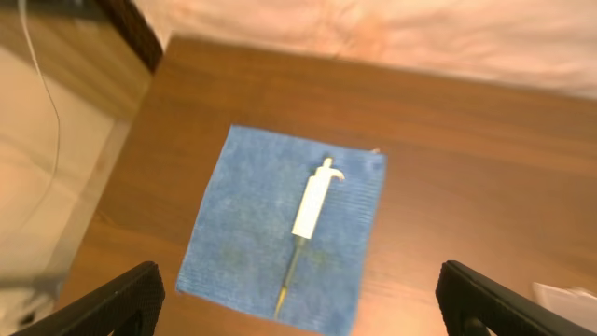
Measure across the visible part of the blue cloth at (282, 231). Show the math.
Actual size ~ 29.9 cm
Opposite edges: (261, 317), (305, 140)
Apparent size = sqrt((305 - 261)**2 + (317 - 140)**2) = 182 px
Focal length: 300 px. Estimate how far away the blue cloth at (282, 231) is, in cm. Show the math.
Distance from the camera = focal length * actual size / apparent size = 300 * 29.9 / 182 = 49.3 cm
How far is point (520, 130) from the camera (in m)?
0.517
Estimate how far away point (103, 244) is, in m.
0.523
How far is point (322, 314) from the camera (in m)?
0.463
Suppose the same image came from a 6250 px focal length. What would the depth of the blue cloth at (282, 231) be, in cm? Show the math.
Distance from the camera = focal length * actual size / apparent size = 6250 * 29.9 / 182 = 1026.8 cm
